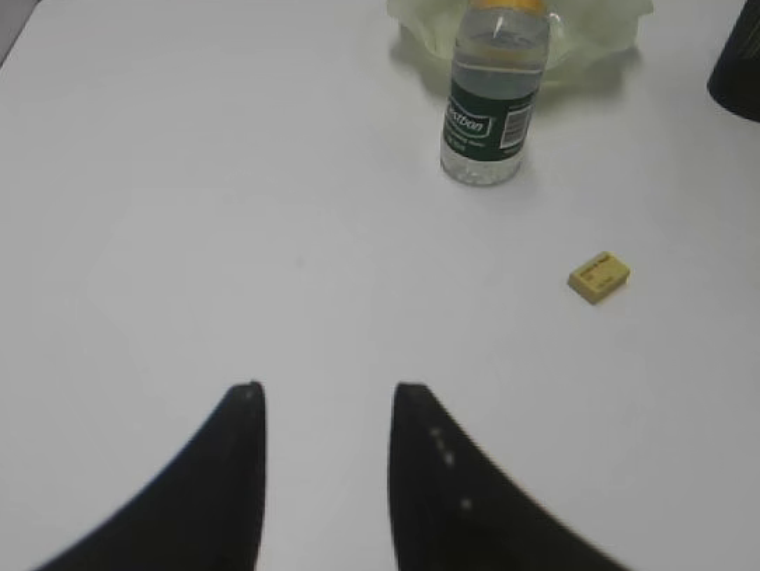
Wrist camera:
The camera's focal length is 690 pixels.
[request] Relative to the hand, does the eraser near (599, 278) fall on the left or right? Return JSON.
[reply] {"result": "right"}
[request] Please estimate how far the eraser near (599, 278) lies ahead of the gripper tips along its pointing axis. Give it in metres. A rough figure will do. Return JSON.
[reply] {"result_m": 0.29}
